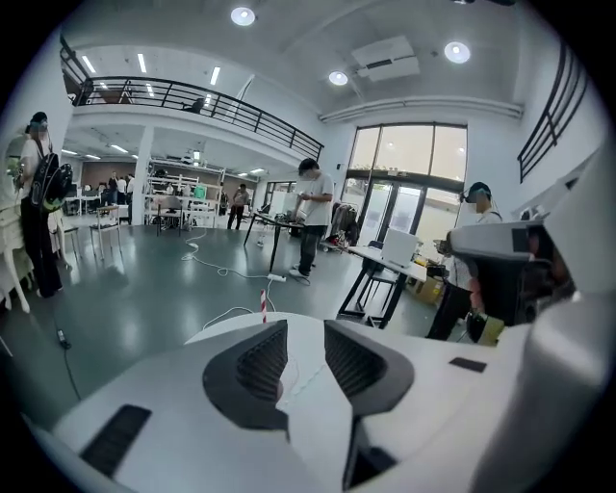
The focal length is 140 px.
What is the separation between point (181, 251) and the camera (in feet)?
6.412

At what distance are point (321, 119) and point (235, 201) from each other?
465.1cm

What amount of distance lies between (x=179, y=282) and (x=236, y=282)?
0.665 meters

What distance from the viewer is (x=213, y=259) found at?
2.039 m

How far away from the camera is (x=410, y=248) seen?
1015mm

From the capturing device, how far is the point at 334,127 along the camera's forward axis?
4.636m

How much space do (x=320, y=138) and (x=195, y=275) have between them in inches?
245.18

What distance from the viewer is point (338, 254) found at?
13.525 feet

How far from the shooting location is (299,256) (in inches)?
123.97

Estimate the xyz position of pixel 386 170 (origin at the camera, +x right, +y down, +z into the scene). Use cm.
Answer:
(236.1, -230.6, 368.0)

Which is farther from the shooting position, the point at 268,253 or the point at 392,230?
the point at 268,253

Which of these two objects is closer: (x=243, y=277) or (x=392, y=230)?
(x=392, y=230)

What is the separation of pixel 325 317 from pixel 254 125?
5.180 m

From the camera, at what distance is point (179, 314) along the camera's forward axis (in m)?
0.944

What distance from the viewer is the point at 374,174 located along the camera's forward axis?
154.70 inches

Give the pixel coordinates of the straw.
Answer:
(264, 305)

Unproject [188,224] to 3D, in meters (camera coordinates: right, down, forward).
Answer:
(-2.862, -0.578, 2.917)

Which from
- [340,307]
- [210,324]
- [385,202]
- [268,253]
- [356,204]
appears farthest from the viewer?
[356,204]
